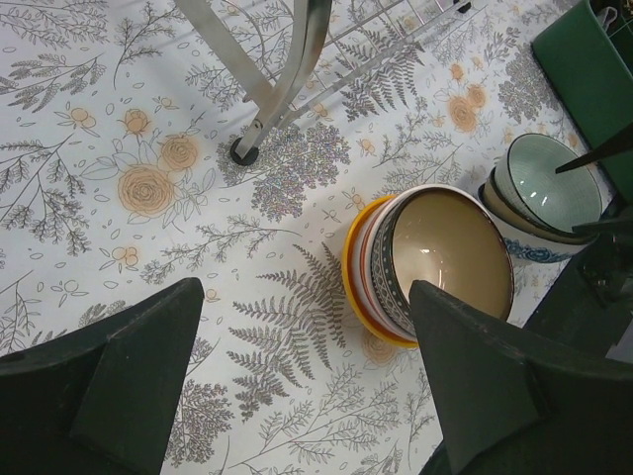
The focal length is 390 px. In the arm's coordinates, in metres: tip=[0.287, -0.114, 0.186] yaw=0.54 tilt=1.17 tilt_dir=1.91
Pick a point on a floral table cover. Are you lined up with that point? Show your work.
Floral table cover: at (126, 200)
Spot straight below the gripper: (214, 312)
Gap right in the image: about -0.072 m
Gap up in the image: about 0.079 m
Image right, in the arm's axes = (cos(yaw), sin(yaw)) = (cos(0.54), sin(0.54)) = (0.858, 0.514)
Image up, in the arm's axes = (-sin(yaw), cos(yaw)) = (-0.514, 0.858)
Move = gap right * image right + gap up * image up = -0.072 * (0.858, 0.514) + 0.079 * (-0.514, 0.858) = (-0.102, 0.031) m
Goal = tip + move = (0.287, -0.114) + (-0.102, 0.031) = (0.185, -0.083) m
Length of the move = sqrt((-0.102)^2 + 0.031^2) = 0.107 m
Lined up (within 0.02 m)? 0.107 >= 0.02, so no
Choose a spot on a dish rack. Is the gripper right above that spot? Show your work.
Dish rack: at (354, 48)
Spot straight below the gripper: (214, 312)
Gap right in the image: about 0.127 m
Gap up in the image: about 0.276 m
Image right, in the arm's axes = (cos(yaw), sin(yaw)) = (cos(0.54), sin(0.54)) = (0.858, 0.514)
Image up, in the arm's axes = (-sin(yaw), cos(yaw)) = (-0.514, 0.858)
Move = gap right * image right + gap up * image up = 0.127 * (0.858, 0.514) + 0.276 * (-0.514, 0.858) = (-0.033, 0.302) m
Goal = tip + move = (0.287, -0.114) + (-0.033, 0.302) = (0.254, 0.188) m
Length of the move = sqrt((-0.033)^2 + 0.302^2) = 0.304 m
Lined up (within 0.02 m)? 0.304 >= 0.02, so no
